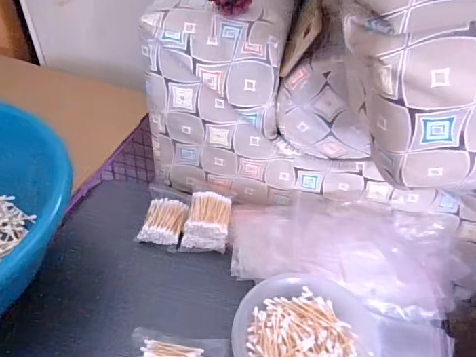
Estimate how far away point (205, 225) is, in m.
0.60
